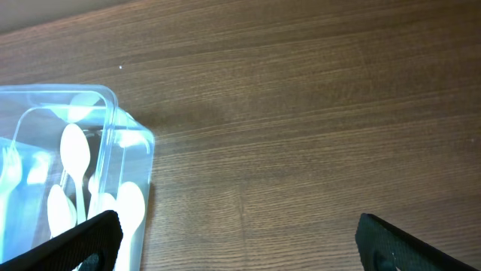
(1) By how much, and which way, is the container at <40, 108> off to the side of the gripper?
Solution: It comes to 7.8 in left.
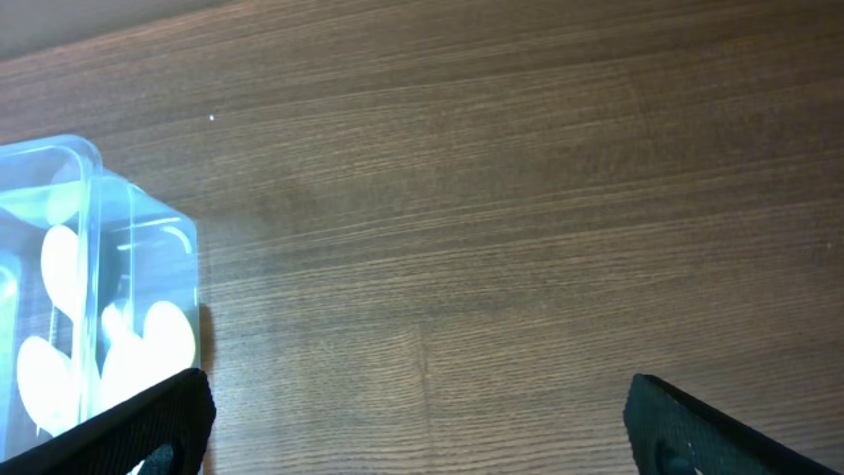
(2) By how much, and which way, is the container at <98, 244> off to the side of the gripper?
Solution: It comes to 8.4 in left.
